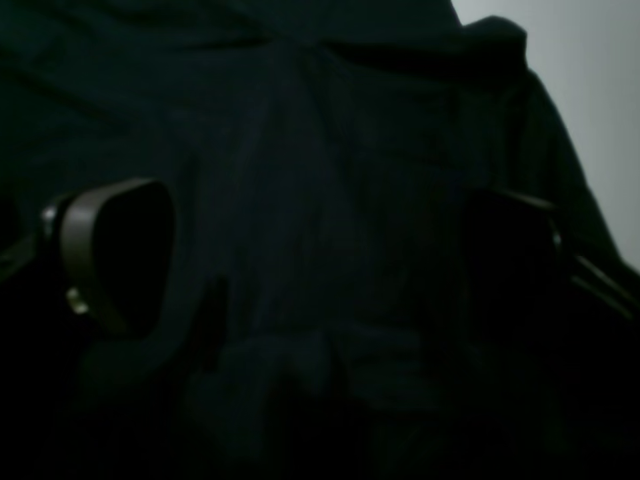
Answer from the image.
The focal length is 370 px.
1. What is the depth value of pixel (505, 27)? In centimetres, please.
It's roughly 24.6 centimetres from the lens.
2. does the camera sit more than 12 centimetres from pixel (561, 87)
Yes
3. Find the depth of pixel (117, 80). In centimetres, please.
Roughly 19.8 centimetres from the viewpoint.
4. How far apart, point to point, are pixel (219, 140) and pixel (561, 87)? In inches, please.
Just about 9.6 inches.
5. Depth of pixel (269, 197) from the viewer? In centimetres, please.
19.5 centimetres.
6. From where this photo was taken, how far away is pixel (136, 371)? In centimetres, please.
Roughly 16.1 centimetres from the viewpoint.
